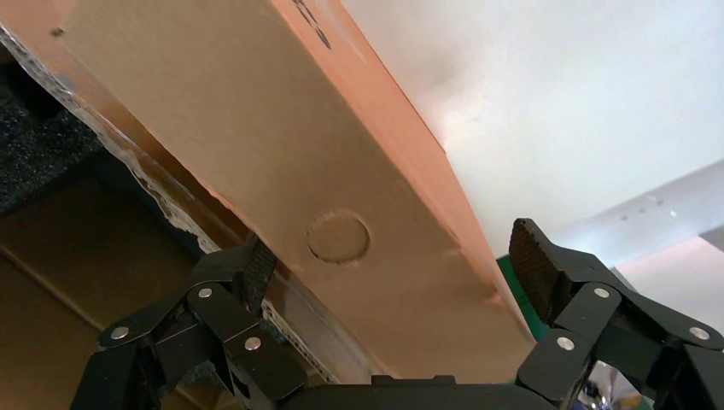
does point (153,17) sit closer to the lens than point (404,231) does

yes

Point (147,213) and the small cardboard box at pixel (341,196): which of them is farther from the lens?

point (147,213)

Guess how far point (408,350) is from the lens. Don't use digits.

thirteen centimetres

